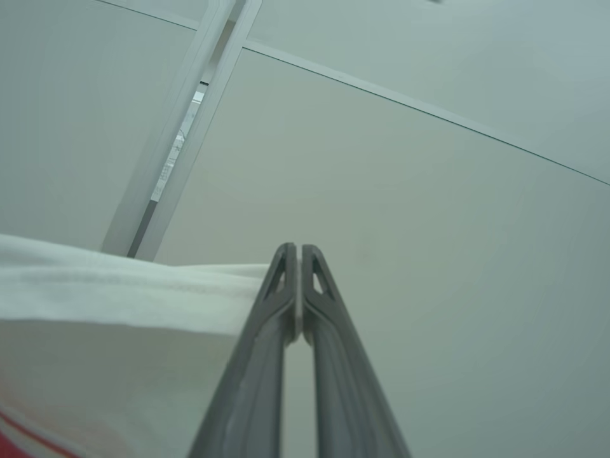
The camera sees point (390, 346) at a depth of 557 millimeters.
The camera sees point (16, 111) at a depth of 542 millimeters.
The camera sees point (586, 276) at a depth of 600 millimeters.
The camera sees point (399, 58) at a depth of 601 millimeters.
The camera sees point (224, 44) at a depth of 582 millimeters.
